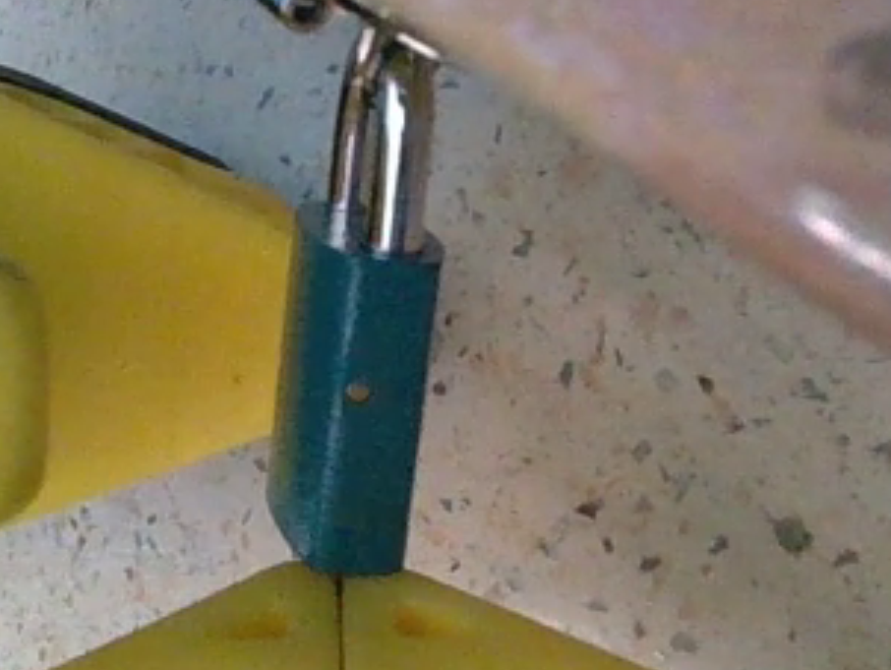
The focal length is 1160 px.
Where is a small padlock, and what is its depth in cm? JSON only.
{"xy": [364, 278], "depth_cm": 8.6}
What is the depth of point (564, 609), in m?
0.13
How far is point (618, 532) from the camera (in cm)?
12.5
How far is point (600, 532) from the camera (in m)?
0.13
